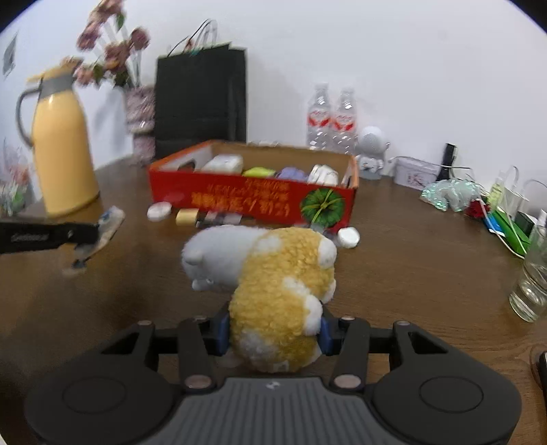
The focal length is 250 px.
Range to the spot at (133,63)? Use a full sentence.
Seen from the camera, the spot at (133,63) lies at a depth of 20.3 inches.

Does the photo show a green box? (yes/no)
No.

At which pixel can you see a plush toy, and how far away, in inches?
(274,274), 5.0 inches

